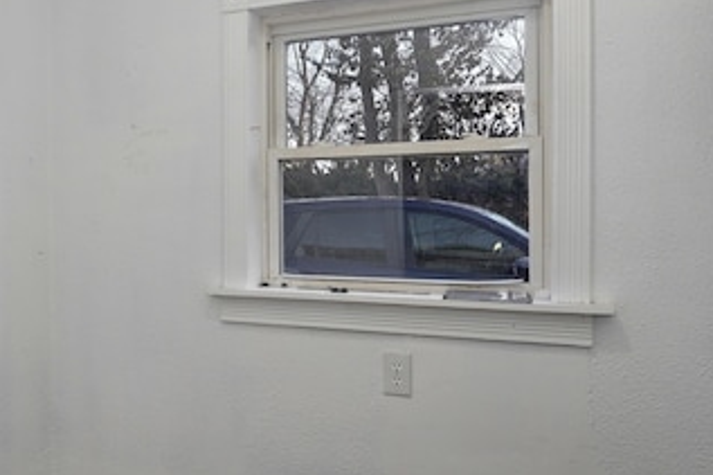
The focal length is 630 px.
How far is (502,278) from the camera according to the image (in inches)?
79.1

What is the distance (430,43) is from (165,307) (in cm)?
126

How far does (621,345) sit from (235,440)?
1204mm

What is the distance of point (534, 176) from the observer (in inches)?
77.2

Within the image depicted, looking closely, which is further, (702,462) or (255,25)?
(255,25)

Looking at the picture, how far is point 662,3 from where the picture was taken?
176 cm

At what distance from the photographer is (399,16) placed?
2.06 metres

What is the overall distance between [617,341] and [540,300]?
0.71 feet

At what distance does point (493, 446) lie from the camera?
1.88m

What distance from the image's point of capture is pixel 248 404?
207 cm

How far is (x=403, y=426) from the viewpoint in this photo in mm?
1937

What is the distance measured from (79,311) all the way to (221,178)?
761mm

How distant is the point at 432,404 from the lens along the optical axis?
1916 mm

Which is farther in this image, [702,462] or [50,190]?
[50,190]

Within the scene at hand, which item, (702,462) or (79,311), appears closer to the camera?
(702,462)

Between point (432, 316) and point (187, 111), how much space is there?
1.06 meters

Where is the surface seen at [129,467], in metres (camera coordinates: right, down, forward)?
(-0.83, 0.83, 2.18)

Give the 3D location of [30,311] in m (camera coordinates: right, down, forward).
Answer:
(-1.21, 0.27, 2.16)

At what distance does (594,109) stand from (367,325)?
0.88m

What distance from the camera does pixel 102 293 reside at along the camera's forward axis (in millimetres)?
2196

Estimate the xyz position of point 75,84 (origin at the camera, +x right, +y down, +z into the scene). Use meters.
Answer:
(-1.06, -0.58, 2.21)
